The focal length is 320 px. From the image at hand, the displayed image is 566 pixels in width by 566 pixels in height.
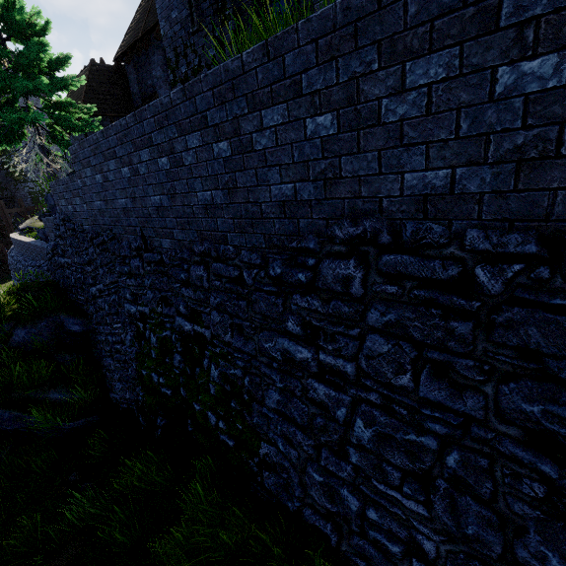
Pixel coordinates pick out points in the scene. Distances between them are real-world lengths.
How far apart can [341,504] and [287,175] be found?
11.9ft

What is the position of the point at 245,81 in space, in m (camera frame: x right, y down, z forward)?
(-0.41, -2.12, 3.34)

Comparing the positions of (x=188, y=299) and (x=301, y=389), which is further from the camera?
(x=188, y=299)

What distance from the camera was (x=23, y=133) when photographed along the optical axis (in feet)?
40.6

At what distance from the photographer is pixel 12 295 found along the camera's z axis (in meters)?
11.0

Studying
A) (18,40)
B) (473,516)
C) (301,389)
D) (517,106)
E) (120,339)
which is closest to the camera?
(517,106)

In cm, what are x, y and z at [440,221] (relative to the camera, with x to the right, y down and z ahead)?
(121, -48, 250)

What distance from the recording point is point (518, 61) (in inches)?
76.6

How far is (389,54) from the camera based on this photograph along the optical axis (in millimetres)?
2381

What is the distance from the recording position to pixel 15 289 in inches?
432

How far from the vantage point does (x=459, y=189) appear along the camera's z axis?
2.35 meters

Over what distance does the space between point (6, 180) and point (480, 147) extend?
49695mm

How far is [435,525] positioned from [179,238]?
4919 mm

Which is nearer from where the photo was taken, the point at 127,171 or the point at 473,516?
the point at 473,516

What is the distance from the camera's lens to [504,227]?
2.24 meters

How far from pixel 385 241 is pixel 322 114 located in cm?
127

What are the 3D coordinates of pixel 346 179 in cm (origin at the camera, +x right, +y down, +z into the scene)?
(57, -94, 292)

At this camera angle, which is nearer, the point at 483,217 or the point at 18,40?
the point at 483,217

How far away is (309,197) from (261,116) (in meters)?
1.01

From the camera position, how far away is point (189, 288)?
211 inches

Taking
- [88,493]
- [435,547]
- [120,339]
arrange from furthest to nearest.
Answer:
1. [120,339]
2. [88,493]
3. [435,547]

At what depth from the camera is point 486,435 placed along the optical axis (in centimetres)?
245

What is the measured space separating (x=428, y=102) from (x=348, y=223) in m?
1.09
